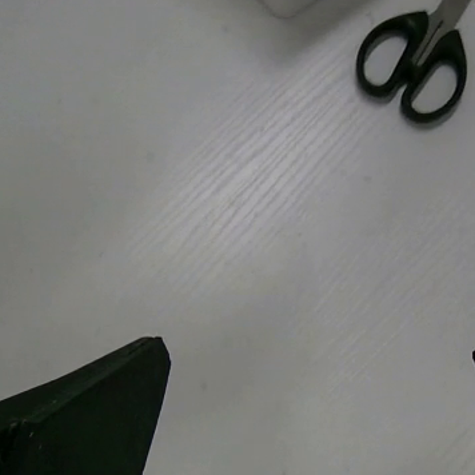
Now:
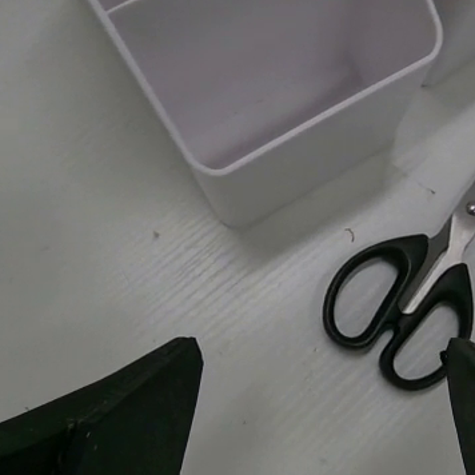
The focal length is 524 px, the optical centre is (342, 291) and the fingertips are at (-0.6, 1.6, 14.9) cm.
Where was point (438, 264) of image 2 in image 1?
[437, 31]
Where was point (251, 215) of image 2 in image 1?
[298, 3]
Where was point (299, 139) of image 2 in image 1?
out of view
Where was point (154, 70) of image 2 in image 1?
out of view
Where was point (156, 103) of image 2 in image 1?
out of view
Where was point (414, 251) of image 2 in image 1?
[418, 23]
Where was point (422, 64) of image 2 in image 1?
out of view
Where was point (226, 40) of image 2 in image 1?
out of view
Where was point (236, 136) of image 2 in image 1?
out of view
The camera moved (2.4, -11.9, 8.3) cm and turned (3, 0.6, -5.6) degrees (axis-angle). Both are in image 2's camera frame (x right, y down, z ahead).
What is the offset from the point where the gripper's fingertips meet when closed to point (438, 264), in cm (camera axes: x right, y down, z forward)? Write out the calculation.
In image 1: (437, 31)
Lens distortion: small
With the camera's turn undone = (437, 31) rotated by (-3, -0.6, 5.6) degrees = (452, 75)
Parallax in y = 75 - 264 = -189 px
Pixels from centre = 75 - 291 = -216 px
Depth = (focal length * move down - pixels from centre * move ahead) / parallax = (524 * (-11.9) - (-216) * 8.3) / (-189) = (-6235.6 - (-1792.8)) / (-189) = -4442.8 / (-189) = 23.5 cm
Right of the camera = (x - centre x) * depth / focal length = (438 - 342) * 23.5 / 524 = 4.3 cm
Down from the camera = (y - centre y) * depth / focal length = (264 - 291) * 23.5 / 524 = -1.2 cm
Offset = (right, down, depth) - fingertips = (4.3, -1.2, 23.5) - (-0.6, 1.6, 14.9) = (4.9, -2.8, 8.6) cm
Is that point where the fingertips would close? no
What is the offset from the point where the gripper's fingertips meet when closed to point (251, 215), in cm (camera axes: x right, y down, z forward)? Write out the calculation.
In image 1: (298, 3)
Lens distortion: small
With the camera's turn undone = (298, 3) rotated by (-3, -0.6, 5.6) degrees = (320, 34)
Parallax in y = 34 - 215 = -181 px
Pixels from centre = 34 - 291 = -257 px
Depth = (focal length * move down - pixels from centre * move ahead) / parallax = (524 * (-11.9) - (-257) * 8.3) / (-181) = (-6235.6 - (-2133.1)) / (-181) = -4102.5 / (-181) = 22.7 cm
Right of the camera = (x - centre x) * depth / focal length = (251 - 342) * 22.7 / 524 = -3.9 cm
Down from the camera = (y - centre y) * depth / focal length = (215 - 291) * 22.7 / 524 = -3.3 cm
Offset = (right, down, depth) - fingertips = (-3.9, -3.3, 22.7) - (-0.6, 1.6, 14.9) = (-3.3, -4.9, 7.8) cm
Is that point where the fingertips would close? no
